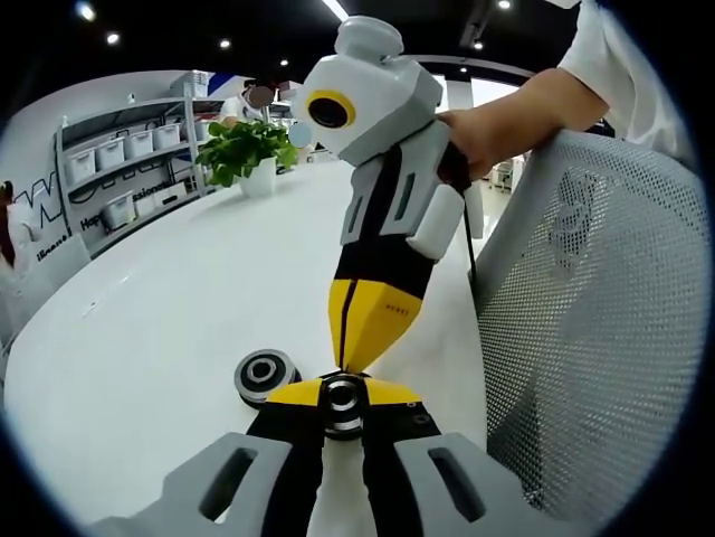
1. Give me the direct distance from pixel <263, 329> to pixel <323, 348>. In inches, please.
2.4 inches
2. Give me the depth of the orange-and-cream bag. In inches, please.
I can't spot any orange-and-cream bag.
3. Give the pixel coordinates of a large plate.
I can't tell, because I don't see any large plate.
